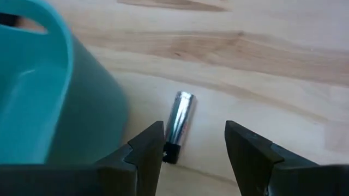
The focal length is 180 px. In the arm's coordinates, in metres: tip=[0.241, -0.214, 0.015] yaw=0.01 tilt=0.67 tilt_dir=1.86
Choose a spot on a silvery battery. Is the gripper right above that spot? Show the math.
Silvery battery: at (179, 121)
Spot straight below the gripper: (197, 131)
Error right in the picture ~ -0.013 m
Error up in the picture ~ 0.007 m
Picture right, in the arm's axes = (cos(yaw), sin(yaw)) = (cos(0.01), sin(0.01)) = (1.000, 0.010)
Picture up, in the arm's axes = (-sin(yaw), cos(yaw)) = (-0.010, 1.000)
Move = error right * picture right + error up * picture up = -0.013 * (1.000, 0.010) + 0.007 * (-0.010, 1.000) = (-0.013, 0.007) m
Goal = tip + move = (0.241, -0.214) + (-0.013, 0.007) = (0.228, -0.207) m
Length of the move = sqrt((-0.013)**2 + 0.007**2) = 0.015 m
Lined up (within 0.02 m)? 0.015 < 0.02, so yes
